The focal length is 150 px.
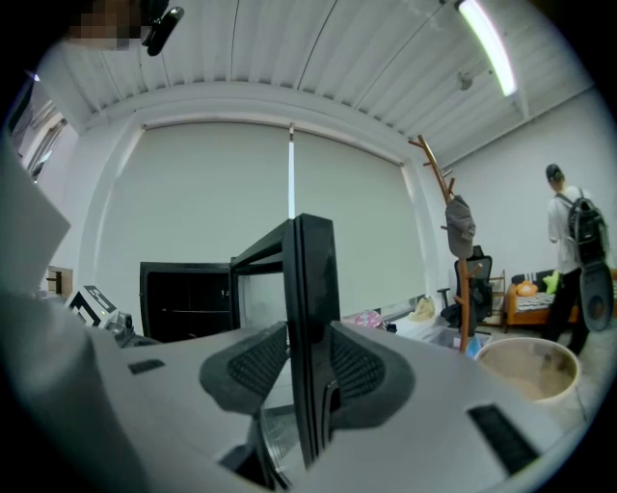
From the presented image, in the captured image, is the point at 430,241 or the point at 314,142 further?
the point at 430,241

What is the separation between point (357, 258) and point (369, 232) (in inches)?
13.00

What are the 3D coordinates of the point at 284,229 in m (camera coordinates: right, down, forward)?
(-0.020, -0.015, 0.118)

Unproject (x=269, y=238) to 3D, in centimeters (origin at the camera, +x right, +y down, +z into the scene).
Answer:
(-3.8, -0.9, 13.6)

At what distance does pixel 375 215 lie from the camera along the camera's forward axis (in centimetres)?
150.3

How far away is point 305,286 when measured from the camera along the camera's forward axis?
106 millimetres

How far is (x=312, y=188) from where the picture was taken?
1.291m

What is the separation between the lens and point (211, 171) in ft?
3.300

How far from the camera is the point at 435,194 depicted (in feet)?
5.871

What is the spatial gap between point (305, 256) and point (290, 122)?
1.830 m

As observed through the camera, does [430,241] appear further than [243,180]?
Yes

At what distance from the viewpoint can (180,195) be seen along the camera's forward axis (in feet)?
2.931

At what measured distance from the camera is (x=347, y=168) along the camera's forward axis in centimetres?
150.0

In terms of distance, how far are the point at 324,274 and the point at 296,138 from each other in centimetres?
173.8

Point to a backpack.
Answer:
(586,229)

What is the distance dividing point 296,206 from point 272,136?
84.7 cm

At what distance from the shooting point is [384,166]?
1768 mm

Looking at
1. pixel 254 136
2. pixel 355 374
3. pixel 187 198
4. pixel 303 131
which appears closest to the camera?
pixel 355 374
